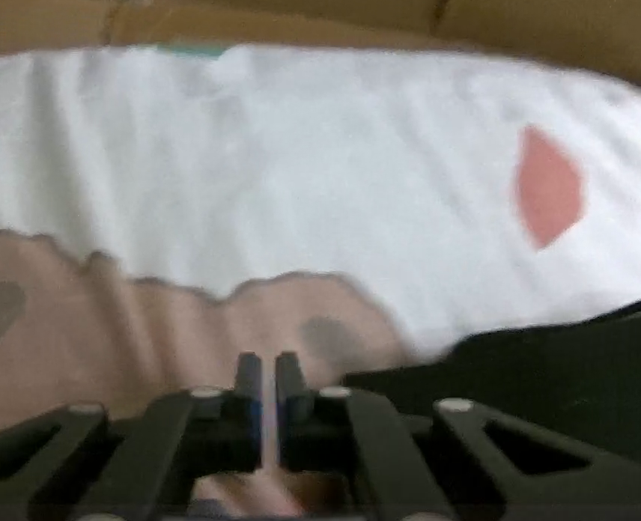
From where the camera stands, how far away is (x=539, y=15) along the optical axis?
12.84 inches

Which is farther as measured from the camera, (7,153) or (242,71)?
(242,71)

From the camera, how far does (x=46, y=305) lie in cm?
18.1

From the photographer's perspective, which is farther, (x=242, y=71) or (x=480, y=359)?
(x=242, y=71)

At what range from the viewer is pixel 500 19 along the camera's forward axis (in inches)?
13.08

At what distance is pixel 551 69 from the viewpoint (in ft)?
1.098

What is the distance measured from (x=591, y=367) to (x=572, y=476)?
0.128 m

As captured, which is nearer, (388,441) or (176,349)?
(388,441)

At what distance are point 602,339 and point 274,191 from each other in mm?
147

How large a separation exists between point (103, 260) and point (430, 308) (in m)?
0.133

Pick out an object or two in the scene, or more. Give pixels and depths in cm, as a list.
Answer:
- black garment [607,382]: 18.0 cm
- white bear-print sheet [195,173]: 23.1 cm

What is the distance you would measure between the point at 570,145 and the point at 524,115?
0.111 feet

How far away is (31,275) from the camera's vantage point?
0.602ft

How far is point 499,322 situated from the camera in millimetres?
244

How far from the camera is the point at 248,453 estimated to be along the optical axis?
0.326ft

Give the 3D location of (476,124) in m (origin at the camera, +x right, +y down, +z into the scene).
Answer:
(0.087, -0.074, 0.295)

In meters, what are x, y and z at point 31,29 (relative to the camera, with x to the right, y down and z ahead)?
(-0.164, -0.133, 0.271)

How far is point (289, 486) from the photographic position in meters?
0.176
